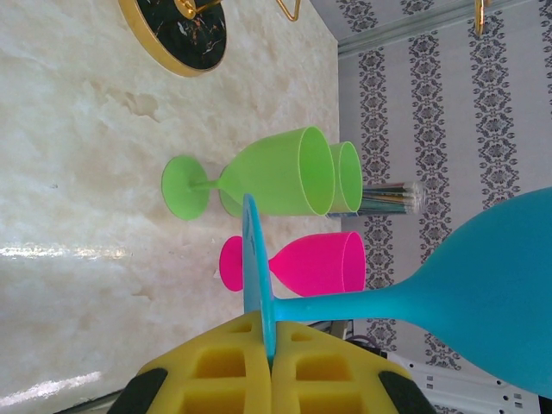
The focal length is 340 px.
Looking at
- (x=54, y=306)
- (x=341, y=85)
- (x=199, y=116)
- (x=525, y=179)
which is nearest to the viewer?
(x=54, y=306)

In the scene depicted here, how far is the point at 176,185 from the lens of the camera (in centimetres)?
38.0

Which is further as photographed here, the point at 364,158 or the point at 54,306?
the point at 364,158

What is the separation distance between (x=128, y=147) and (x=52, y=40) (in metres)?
0.104

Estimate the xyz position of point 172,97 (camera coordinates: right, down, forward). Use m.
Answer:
(-0.112, -0.129, 0.386)

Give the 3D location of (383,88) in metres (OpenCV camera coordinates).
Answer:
(0.302, -0.324, 0.901)

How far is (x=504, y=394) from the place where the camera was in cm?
43.5

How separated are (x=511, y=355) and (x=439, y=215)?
0.751 metres

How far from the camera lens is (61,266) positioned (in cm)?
27.0

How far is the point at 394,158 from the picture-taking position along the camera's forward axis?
858 millimetres

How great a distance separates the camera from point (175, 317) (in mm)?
368

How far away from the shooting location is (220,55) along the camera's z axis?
1.423 ft

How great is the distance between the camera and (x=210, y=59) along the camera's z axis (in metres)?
0.416

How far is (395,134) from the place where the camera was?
2.841 feet

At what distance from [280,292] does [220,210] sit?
0.195 metres

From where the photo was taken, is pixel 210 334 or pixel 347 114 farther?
pixel 347 114

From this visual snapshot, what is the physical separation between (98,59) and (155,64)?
6.9 centimetres
